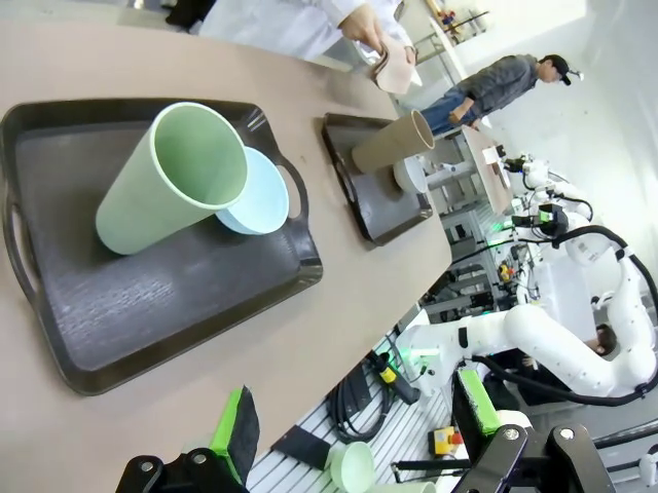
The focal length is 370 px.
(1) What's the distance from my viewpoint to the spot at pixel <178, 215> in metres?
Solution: 0.25
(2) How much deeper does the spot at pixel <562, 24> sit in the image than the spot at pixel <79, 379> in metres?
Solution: 2.60
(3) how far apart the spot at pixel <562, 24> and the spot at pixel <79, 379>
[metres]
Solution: 4.51
